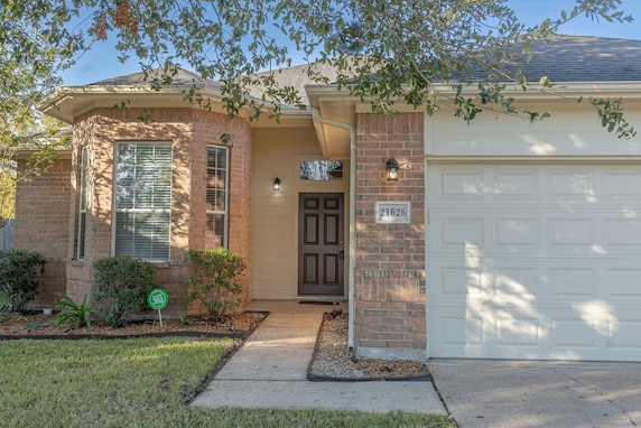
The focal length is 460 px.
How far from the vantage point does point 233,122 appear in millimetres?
7836

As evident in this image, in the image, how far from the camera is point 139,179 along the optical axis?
7249 mm

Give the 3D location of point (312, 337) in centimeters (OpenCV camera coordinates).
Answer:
(-12, 170, 624)

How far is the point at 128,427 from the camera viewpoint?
3.26 meters

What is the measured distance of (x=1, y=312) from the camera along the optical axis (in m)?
7.64

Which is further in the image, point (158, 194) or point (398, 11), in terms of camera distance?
point (158, 194)

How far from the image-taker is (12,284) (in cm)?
750

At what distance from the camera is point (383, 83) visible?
160 inches

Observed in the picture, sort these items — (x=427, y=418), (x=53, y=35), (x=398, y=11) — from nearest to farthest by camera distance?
(x=427, y=418) < (x=398, y=11) < (x=53, y=35)

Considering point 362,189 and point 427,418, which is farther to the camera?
point 362,189

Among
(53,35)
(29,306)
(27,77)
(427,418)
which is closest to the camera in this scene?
(427,418)

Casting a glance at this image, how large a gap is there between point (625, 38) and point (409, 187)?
17.5 ft

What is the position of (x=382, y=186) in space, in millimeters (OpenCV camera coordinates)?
(700, -309, 5148)

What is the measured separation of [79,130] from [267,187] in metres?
3.59

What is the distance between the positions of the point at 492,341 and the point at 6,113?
7009 mm

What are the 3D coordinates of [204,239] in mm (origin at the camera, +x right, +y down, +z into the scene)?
(-1893, 412, 7402)

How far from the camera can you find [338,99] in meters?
5.00

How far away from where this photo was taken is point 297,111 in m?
7.95

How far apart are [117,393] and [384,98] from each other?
3565 mm

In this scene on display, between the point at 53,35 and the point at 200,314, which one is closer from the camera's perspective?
the point at 53,35

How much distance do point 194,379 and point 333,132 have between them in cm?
379

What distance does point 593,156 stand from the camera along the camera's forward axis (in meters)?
5.05

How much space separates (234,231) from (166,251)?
4.09 feet
